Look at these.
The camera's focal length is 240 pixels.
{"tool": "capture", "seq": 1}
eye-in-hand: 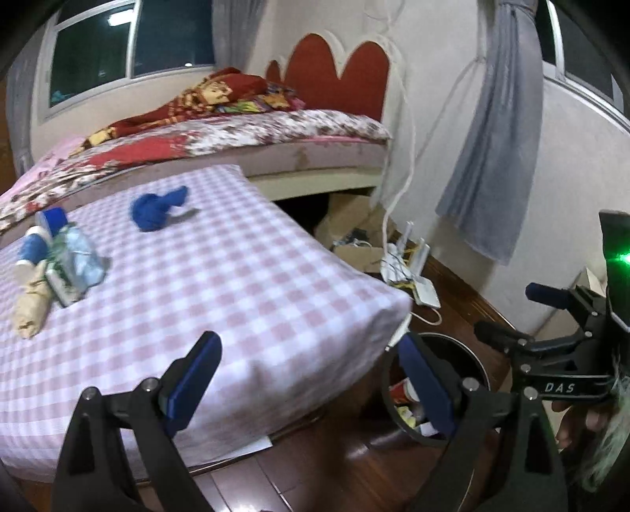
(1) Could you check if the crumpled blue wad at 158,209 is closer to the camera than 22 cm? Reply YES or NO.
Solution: NO
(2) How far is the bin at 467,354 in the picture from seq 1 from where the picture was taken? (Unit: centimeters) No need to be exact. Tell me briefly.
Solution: Close to 40 cm.
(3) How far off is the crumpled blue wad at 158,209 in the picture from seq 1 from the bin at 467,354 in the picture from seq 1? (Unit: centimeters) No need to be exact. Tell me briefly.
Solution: Around 61 cm, point to point.
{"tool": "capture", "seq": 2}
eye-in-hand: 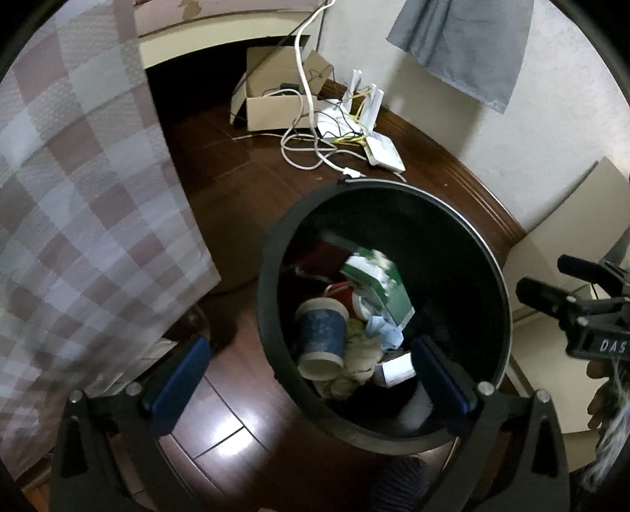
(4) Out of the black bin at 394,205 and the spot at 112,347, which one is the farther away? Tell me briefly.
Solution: the black bin at 394,205
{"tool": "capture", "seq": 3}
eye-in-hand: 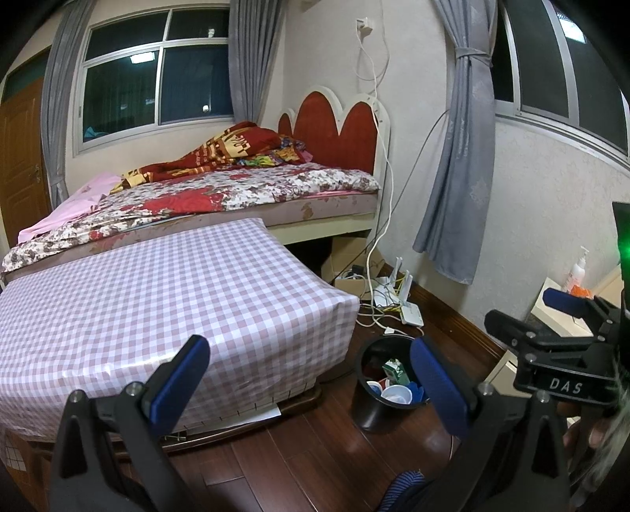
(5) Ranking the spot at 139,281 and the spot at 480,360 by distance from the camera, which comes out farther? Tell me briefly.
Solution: The spot at 480,360 is further.
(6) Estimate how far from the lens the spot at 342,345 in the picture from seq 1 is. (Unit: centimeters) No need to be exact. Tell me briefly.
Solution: It's roughly 21 cm from the lens.
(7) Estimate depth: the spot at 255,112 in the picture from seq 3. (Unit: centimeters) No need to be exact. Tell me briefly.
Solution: I'd say 188 cm.
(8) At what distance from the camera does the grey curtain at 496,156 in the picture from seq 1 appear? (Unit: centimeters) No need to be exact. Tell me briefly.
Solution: The depth is 46 cm.
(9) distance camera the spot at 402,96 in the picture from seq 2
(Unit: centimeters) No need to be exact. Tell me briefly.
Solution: Roughly 56 cm.
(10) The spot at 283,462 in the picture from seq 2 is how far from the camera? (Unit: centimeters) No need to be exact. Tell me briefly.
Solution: Somewhere near 29 cm.
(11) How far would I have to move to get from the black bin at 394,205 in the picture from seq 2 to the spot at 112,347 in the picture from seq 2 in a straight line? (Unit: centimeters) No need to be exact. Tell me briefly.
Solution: Around 28 cm.
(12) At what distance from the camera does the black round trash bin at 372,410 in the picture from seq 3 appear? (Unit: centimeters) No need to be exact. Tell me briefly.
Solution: 51 cm from the camera.
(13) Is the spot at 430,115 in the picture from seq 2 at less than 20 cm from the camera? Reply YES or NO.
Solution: NO
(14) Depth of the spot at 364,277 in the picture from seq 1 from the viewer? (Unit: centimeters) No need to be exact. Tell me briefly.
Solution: Looks like 26 cm.
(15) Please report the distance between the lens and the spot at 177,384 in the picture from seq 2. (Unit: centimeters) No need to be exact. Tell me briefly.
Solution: Looks like 7 cm.
